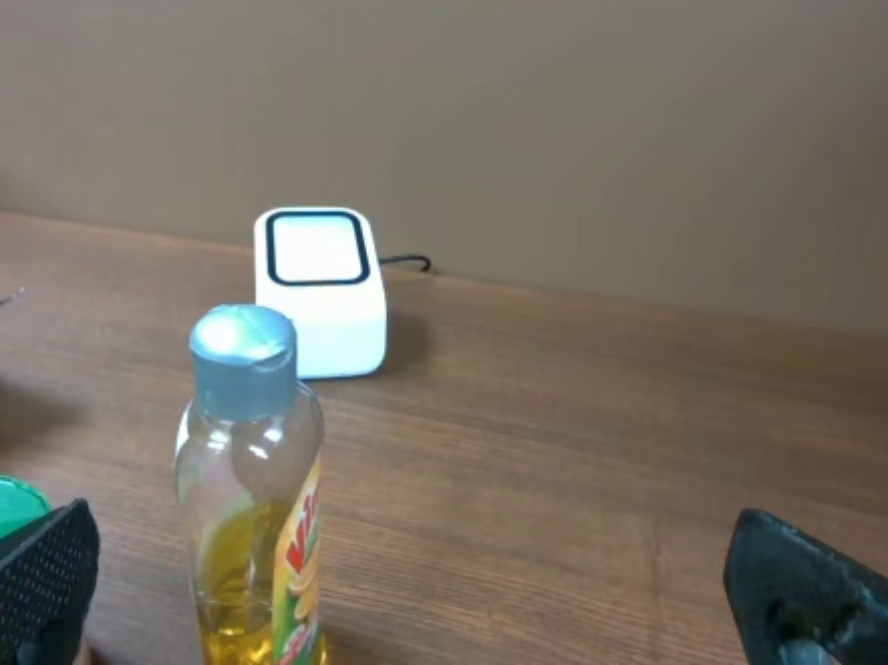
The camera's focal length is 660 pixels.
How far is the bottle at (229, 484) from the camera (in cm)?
20.4
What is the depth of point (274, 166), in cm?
63.7
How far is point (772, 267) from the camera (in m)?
0.578
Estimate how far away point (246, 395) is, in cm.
18.9
